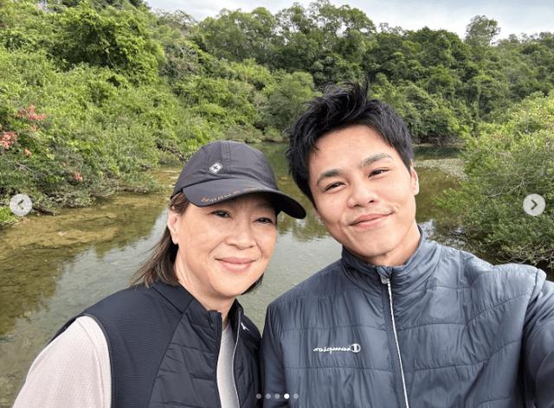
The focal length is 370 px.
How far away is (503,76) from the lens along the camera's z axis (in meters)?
40.6

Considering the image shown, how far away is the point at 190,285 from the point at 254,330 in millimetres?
424

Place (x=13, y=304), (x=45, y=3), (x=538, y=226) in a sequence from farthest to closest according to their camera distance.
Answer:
(x=45, y=3)
(x=538, y=226)
(x=13, y=304)

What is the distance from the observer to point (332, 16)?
45469 mm

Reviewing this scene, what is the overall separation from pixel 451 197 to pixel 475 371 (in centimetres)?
807

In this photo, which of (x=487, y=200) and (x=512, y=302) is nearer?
(x=512, y=302)

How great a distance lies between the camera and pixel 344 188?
4.87ft

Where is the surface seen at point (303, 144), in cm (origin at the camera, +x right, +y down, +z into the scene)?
(11, -26, 162)

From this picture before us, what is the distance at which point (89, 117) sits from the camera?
34.7 feet

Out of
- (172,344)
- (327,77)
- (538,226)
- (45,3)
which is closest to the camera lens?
(172,344)

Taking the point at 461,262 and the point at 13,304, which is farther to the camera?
the point at 13,304

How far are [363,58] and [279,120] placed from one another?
19.4 metres

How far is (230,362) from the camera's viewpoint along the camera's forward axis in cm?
133

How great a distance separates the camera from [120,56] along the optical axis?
17562 mm

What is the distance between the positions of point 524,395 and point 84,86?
15434 millimetres

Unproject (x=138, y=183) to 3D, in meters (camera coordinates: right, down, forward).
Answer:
(-3.71, -0.54, 9.95)

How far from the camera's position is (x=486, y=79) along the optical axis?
3853 cm

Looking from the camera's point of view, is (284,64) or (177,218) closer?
(177,218)

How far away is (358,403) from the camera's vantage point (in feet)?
3.97

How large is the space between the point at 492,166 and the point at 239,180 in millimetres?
7561

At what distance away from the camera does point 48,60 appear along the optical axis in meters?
14.9

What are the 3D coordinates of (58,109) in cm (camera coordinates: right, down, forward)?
(-549, -238, 937)

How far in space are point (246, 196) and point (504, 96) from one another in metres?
45.3
